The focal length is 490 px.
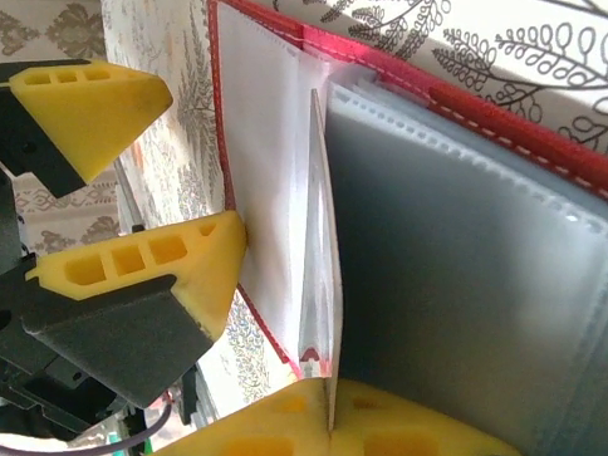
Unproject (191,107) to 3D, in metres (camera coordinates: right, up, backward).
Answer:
(-0.052, 0.056, -0.228)

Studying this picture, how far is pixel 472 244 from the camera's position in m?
0.067

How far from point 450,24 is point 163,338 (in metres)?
0.116

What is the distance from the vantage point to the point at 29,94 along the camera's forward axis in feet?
0.666

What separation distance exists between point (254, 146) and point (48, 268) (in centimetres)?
6.6

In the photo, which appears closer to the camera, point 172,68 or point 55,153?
point 55,153

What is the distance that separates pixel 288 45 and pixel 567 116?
0.229 ft

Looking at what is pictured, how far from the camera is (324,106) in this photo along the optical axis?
9.1cm

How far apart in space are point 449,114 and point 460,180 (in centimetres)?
1.1

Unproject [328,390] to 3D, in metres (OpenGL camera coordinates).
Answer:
(0.004, -0.026, -0.080)

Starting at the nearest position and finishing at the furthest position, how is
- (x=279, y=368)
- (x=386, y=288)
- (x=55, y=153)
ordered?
(x=386, y=288), (x=279, y=368), (x=55, y=153)

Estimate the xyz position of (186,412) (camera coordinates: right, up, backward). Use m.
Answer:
(-0.086, -0.136, -0.366)

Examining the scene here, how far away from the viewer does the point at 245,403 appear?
0.229 metres

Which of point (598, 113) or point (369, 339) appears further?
point (369, 339)

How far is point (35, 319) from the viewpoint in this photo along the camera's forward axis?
12.5 cm

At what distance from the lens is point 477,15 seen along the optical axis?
0.068 metres

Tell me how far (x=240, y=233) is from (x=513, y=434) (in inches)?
4.43

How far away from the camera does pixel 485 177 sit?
0.063 meters

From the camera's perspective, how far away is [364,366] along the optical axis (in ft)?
0.333

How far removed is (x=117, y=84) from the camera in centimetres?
21.6

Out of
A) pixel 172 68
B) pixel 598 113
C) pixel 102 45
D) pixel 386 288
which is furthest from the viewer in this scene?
pixel 102 45

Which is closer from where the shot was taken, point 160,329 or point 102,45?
point 160,329

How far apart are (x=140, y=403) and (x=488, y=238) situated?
13.7cm
